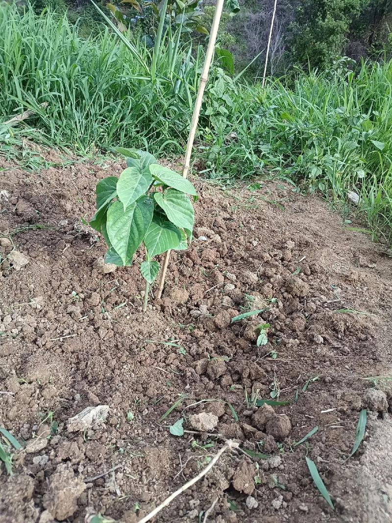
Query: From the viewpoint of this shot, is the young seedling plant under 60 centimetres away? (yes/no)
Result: No
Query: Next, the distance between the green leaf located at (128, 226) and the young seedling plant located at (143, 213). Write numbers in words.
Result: Four centimetres
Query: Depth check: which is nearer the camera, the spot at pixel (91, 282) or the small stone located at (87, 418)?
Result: The small stone located at (87, 418)
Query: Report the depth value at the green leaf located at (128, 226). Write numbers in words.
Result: One hundred two centimetres
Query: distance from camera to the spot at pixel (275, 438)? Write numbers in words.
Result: Ninety-eight centimetres
